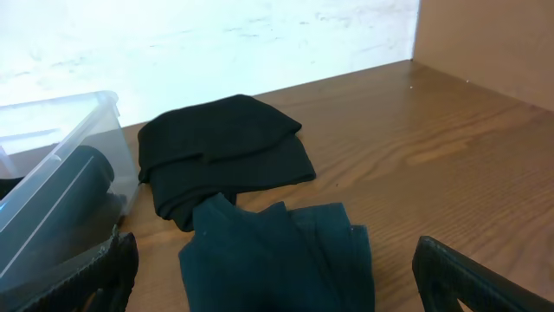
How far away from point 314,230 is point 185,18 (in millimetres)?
419

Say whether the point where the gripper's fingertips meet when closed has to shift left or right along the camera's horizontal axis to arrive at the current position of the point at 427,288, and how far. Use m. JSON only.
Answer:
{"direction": "right", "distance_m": 0.048}

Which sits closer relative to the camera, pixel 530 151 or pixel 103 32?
pixel 530 151

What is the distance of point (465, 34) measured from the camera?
523mm

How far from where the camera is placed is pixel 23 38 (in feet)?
1.396

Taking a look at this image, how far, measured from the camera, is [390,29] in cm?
61.6

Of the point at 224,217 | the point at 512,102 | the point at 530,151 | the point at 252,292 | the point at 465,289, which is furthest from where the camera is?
the point at 512,102

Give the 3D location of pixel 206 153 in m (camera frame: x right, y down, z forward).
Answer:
(-0.087, -0.001, 0.361)

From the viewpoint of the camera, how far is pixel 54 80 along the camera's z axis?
1.521ft

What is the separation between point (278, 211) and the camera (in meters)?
0.283

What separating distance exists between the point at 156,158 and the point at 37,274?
17.9 centimetres

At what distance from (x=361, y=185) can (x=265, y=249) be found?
0.148 meters

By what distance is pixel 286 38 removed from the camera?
554 millimetres

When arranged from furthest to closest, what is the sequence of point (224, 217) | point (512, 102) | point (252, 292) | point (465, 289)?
1. point (512, 102)
2. point (224, 217)
3. point (252, 292)
4. point (465, 289)

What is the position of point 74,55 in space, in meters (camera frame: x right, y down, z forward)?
(-0.328, -0.162, 0.456)

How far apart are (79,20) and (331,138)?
1.423 ft

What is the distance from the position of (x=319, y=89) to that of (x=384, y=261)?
1.304 ft

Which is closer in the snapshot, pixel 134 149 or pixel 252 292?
pixel 252 292

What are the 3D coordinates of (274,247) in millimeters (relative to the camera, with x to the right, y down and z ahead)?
(0, 81, 246)

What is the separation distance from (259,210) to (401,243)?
0.147 metres

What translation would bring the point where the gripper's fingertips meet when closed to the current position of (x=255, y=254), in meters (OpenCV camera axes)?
(-0.016, 0.051, 0.148)

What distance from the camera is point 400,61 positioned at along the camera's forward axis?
26.12 inches

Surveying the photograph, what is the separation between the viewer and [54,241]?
0.225 meters

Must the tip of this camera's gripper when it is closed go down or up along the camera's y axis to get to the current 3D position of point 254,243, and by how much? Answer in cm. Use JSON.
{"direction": "down", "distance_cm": 4.5}

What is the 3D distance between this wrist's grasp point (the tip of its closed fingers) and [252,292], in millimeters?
138

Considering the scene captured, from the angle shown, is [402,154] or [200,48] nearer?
[402,154]

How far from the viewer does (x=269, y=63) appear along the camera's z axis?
0.568 meters
